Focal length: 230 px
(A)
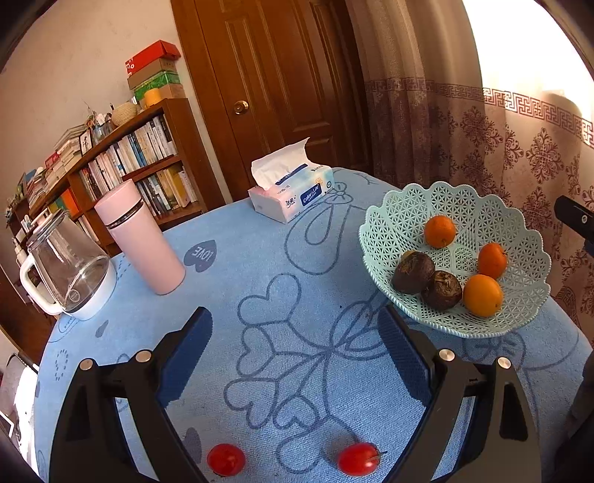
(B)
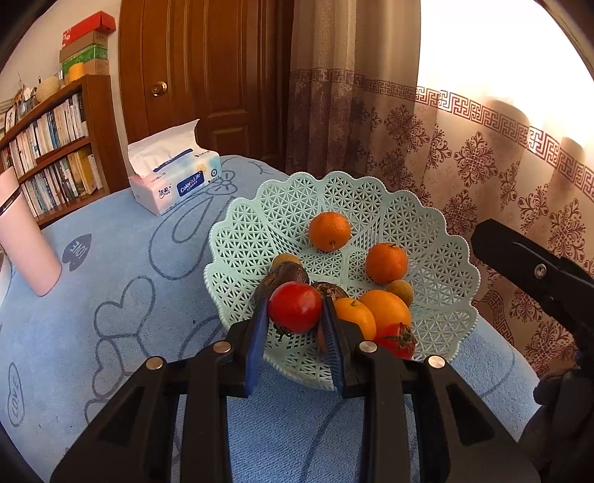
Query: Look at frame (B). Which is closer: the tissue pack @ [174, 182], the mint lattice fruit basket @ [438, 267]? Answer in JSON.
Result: {"estimate": "mint lattice fruit basket"}
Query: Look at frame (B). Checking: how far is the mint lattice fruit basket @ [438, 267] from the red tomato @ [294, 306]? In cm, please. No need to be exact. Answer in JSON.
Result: {"estimate_cm": 15}
